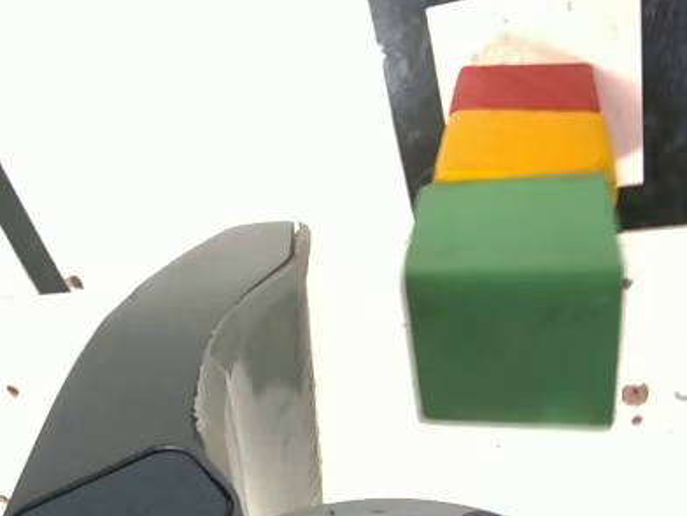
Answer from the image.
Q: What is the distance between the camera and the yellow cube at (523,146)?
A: 168 millimetres
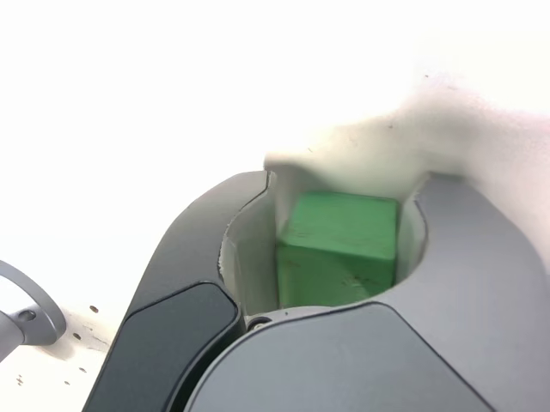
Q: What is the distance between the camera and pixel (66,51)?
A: 154 millimetres
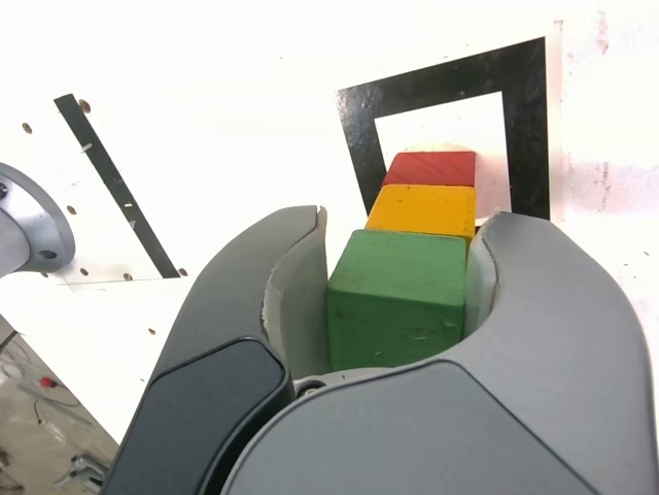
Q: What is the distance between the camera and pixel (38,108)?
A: 275 millimetres
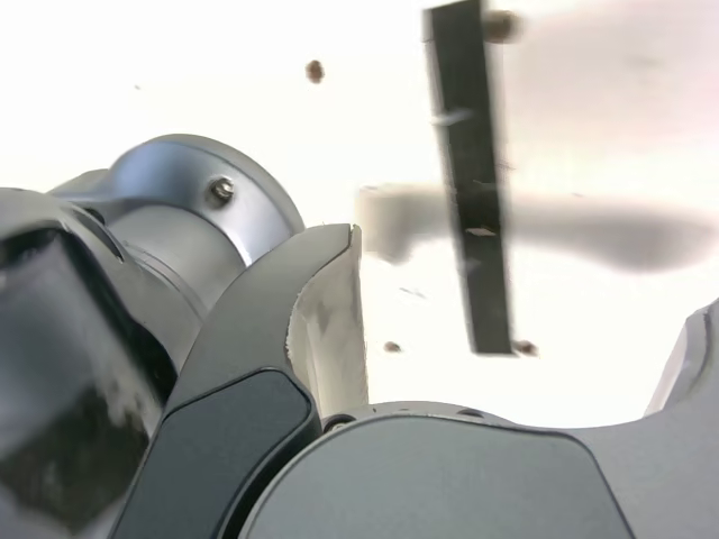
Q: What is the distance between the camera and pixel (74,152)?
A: 211 millimetres
